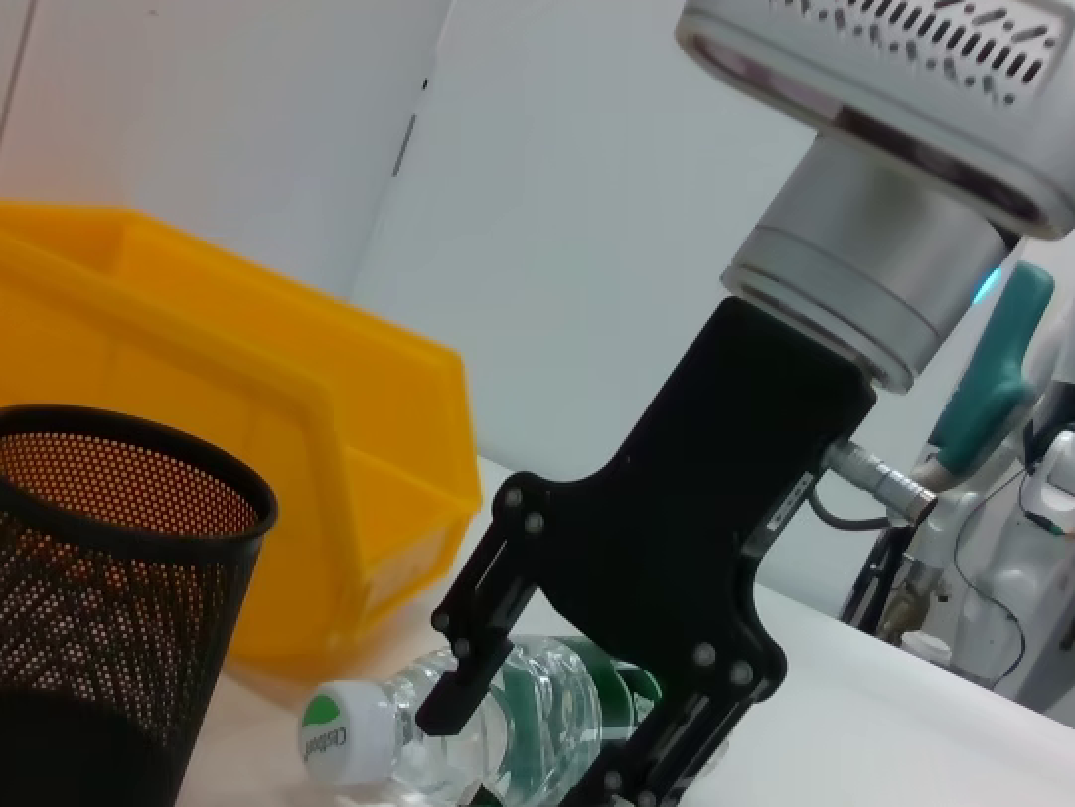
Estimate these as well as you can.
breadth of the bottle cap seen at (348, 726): 3.2 centimetres
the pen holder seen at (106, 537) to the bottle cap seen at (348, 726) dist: 11.3 centimetres
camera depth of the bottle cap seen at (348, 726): 37.0 centimetres
